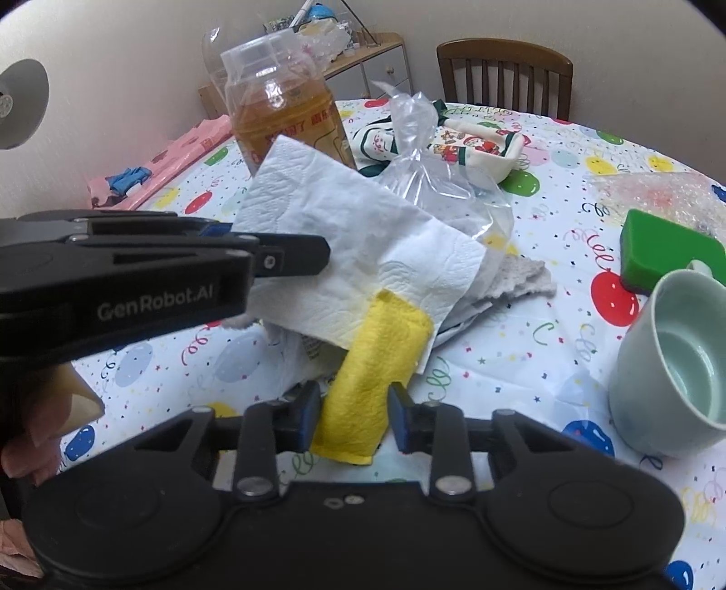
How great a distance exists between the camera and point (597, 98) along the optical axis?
676 mm

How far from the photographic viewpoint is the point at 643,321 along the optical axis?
0.371 feet

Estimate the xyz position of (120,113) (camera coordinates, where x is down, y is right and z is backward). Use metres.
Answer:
(-0.474, -0.564, -0.556)

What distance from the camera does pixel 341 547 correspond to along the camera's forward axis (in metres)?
0.043

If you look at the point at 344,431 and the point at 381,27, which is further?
the point at 381,27

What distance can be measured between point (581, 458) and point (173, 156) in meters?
0.787

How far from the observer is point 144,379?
247 millimetres

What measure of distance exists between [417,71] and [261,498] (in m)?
1.274

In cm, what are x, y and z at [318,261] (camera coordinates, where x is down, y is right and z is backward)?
(-2.1, -1.6, -14.2)

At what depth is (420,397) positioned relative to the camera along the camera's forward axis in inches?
7.43

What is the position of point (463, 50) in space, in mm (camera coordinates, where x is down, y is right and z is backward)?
(-810, 335, -779)

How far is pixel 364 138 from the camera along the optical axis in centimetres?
34.0

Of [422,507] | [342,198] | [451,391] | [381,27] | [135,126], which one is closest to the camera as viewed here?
[422,507]

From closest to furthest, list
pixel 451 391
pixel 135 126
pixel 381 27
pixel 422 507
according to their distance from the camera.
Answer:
pixel 422 507, pixel 451 391, pixel 135 126, pixel 381 27

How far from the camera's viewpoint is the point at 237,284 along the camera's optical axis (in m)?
0.090

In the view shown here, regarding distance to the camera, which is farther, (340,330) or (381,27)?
(381,27)

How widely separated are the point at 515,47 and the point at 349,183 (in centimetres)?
99.8

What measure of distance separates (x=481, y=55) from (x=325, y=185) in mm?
1034

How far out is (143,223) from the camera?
0.399 feet

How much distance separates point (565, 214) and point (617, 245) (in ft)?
0.185

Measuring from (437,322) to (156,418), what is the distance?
0.217m

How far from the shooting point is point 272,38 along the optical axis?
0.132 meters

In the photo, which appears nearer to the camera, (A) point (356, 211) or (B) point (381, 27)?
(A) point (356, 211)
